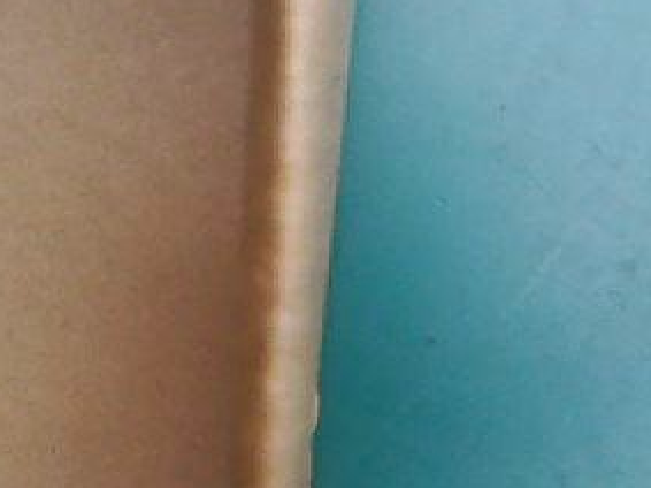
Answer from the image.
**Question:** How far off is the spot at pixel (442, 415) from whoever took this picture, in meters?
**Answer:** 0.189

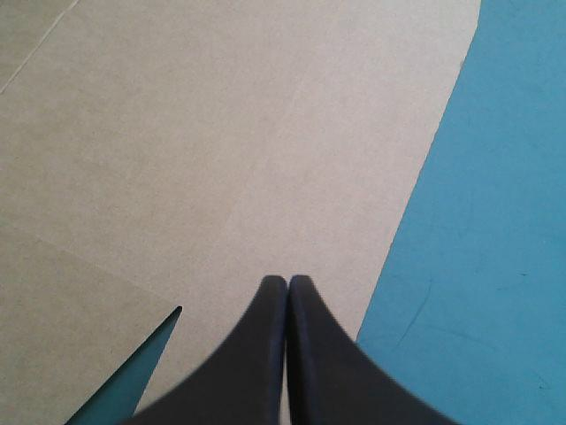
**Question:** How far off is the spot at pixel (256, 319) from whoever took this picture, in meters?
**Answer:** 0.093

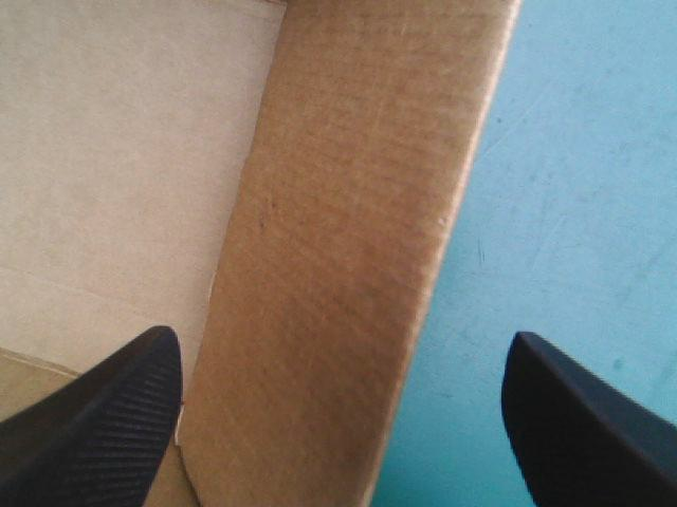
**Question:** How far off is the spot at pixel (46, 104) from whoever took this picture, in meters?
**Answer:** 0.219

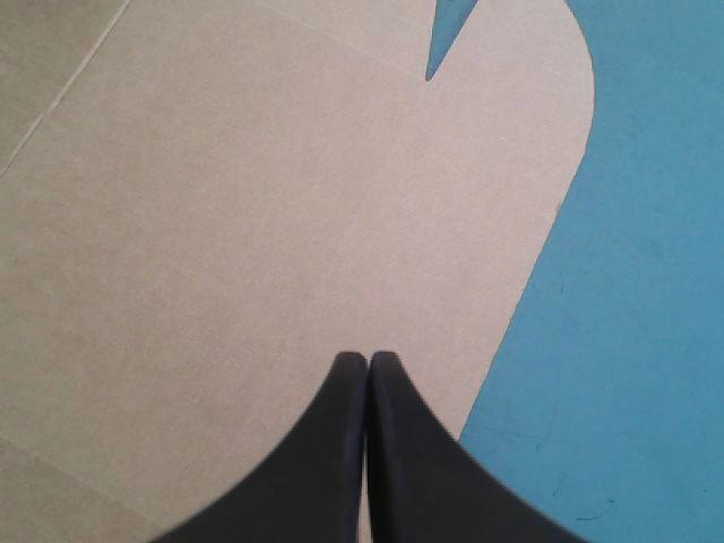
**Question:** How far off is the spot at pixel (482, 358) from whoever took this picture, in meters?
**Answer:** 0.294

